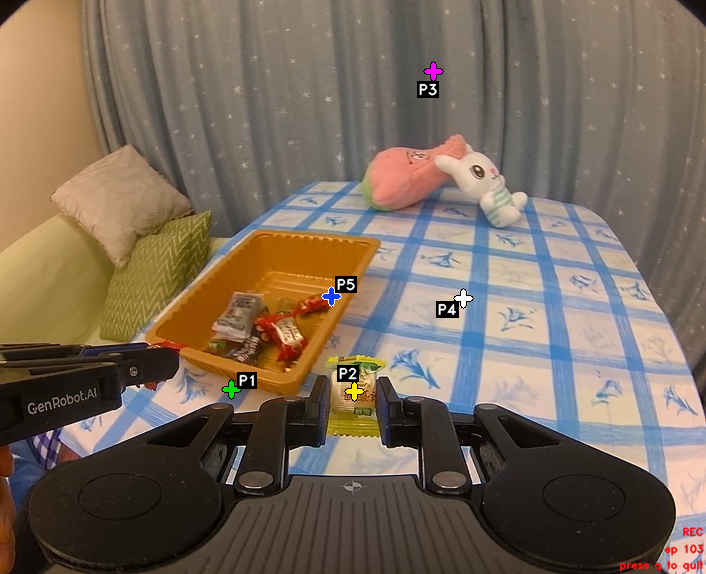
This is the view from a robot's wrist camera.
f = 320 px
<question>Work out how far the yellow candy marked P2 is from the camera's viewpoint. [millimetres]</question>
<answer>141</answer>
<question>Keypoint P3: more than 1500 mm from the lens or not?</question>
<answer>No</answer>
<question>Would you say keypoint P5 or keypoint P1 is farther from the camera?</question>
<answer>keypoint P5</answer>
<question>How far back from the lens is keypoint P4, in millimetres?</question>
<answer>445</answer>
